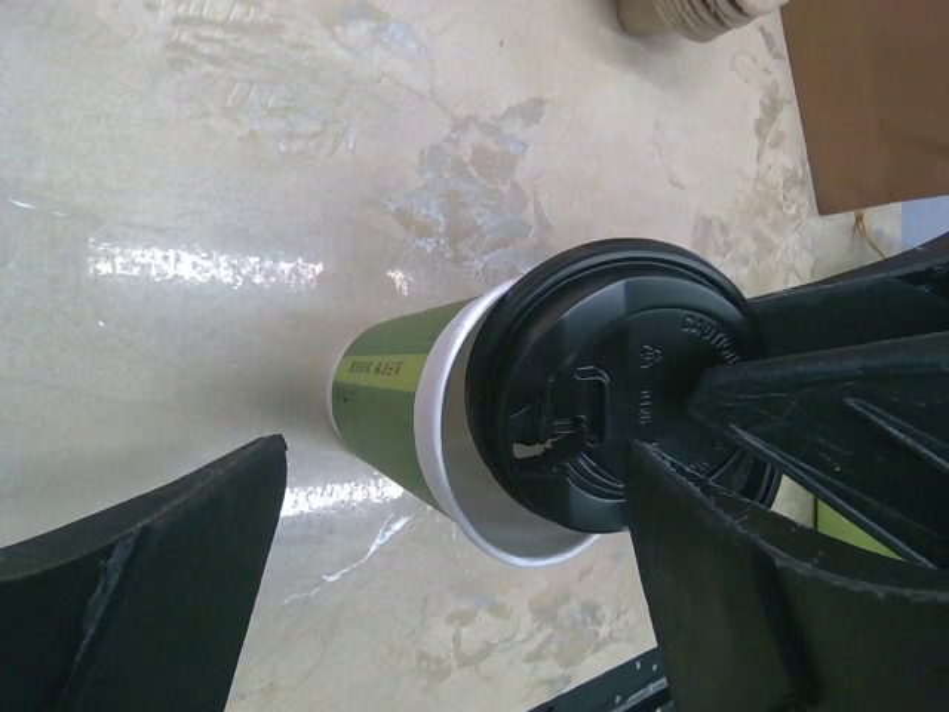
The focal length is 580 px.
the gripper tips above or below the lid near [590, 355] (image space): below
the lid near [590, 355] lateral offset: right by 36 mm
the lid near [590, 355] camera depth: 150 mm
